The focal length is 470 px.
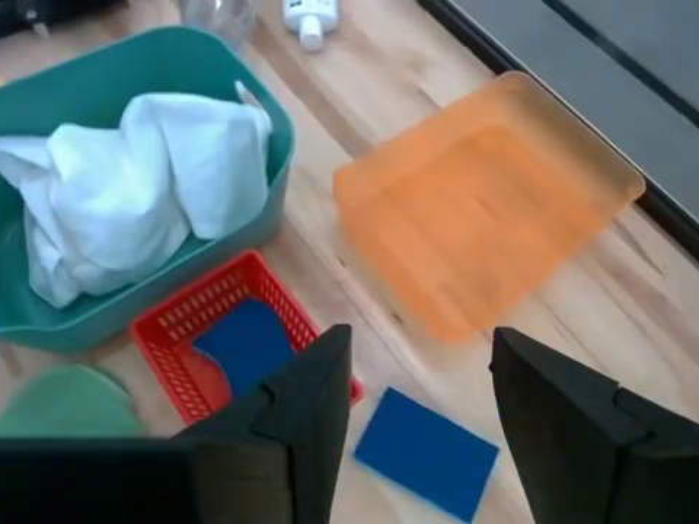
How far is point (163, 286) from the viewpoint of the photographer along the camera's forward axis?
1.246 ft

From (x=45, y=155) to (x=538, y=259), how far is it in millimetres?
446

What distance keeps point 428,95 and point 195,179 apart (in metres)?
0.297

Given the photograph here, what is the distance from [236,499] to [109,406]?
39.7 cm

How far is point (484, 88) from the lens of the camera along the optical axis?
48.5cm

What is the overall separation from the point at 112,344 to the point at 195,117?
8.11 inches

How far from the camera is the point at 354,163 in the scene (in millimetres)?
429

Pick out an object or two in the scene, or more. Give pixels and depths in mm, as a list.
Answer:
- blue sponge [425,440]: 383 mm
- red basket [176,323]: 399 mm
- tabletop [351,102]: 549 mm

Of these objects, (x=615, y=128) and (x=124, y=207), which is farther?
(x=615, y=128)

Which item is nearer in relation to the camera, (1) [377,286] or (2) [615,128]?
(1) [377,286]

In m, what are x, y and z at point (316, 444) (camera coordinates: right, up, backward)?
(-0.005, -0.028, -0.074)

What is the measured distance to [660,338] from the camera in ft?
1.455

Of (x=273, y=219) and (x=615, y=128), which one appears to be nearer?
(x=273, y=219)

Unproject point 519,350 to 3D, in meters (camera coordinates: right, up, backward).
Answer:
(0.032, -0.017, -0.087)

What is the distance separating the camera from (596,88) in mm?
1812

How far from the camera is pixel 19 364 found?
0.406m

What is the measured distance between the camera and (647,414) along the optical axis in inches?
2.48

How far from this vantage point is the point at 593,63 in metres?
1.874
